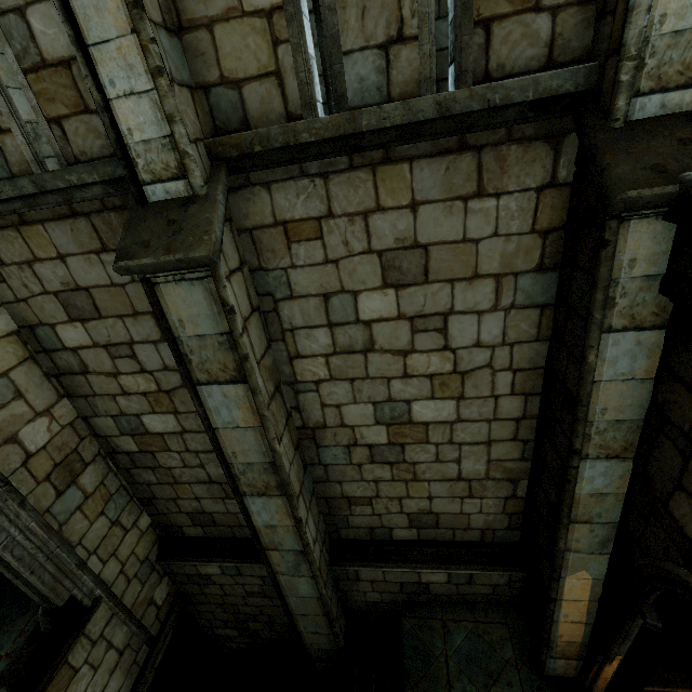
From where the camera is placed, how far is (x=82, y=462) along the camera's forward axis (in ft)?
16.5

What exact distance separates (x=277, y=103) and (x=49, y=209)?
8.49 ft

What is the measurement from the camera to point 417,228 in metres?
3.21

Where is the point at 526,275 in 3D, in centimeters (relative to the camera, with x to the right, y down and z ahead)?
(172, -68, 331)

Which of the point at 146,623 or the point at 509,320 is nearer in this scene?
the point at 509,320

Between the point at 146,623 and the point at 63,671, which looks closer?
the point at 63,671

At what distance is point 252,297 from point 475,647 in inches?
241

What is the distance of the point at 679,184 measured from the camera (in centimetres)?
214

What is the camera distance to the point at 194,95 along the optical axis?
285 cm

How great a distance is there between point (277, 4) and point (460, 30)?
4.48ft

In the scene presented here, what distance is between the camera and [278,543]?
4715 millimetres

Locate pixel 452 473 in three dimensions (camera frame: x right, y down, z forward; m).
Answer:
(1.47, 1.75, 4.77)

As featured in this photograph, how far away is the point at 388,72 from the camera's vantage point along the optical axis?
2.71 meters

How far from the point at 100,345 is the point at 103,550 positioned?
3.29 meters

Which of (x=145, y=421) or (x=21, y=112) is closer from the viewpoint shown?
(x=21, y=112)

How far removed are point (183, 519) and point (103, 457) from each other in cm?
175

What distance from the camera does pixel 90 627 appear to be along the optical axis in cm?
494

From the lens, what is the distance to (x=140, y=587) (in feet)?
19.2

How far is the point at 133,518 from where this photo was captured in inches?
229

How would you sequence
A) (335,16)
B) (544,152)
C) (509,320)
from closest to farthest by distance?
(335,16) < (544,152) < (509,320)

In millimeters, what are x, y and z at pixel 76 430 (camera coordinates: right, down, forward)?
(-3868, 1217, 4961)

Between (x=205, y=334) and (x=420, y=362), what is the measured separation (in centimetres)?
228

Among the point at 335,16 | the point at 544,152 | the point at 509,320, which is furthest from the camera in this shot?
the point at 509,320
